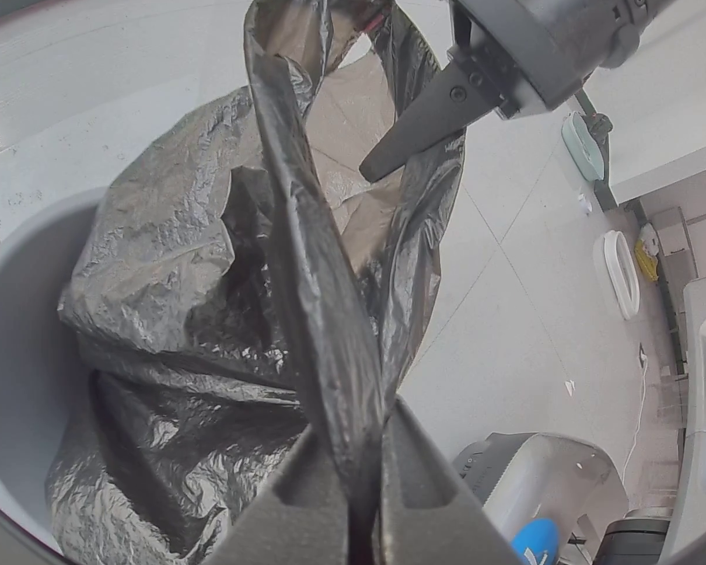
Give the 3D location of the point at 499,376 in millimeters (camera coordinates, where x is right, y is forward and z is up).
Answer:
(327, 639, -218)

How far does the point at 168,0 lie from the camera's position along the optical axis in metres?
0.37

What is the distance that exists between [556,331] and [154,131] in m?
1.08

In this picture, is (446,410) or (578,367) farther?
(578,367)

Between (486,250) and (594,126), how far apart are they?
168.7cm

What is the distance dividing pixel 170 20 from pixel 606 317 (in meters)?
1.76

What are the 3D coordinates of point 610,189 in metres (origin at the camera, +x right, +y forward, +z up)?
(1.456, 1.327, 0.474)

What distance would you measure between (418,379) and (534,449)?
8.97 inches

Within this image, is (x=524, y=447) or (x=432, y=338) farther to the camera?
(x=432, y=338)

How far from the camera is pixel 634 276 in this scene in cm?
134.8

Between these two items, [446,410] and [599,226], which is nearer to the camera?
[446,410]

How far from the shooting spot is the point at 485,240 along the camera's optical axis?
2.276 ft

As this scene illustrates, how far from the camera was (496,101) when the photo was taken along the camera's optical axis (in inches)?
4.09

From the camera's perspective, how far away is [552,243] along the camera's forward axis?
90.9 cm

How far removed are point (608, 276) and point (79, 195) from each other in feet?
6.08

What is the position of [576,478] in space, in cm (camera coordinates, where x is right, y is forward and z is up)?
(31.3, 33.6, -29.3)

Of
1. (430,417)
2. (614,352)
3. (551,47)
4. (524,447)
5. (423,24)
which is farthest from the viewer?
(614,352)

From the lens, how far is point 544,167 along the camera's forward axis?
1013 millimetres

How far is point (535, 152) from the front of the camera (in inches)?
39.37

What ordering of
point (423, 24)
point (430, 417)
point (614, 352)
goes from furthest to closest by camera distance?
point (614, 352) > point (423, 24) > point (430, 417)

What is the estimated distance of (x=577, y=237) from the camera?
1069mm

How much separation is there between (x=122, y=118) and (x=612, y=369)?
5.794ft

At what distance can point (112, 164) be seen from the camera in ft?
1.05
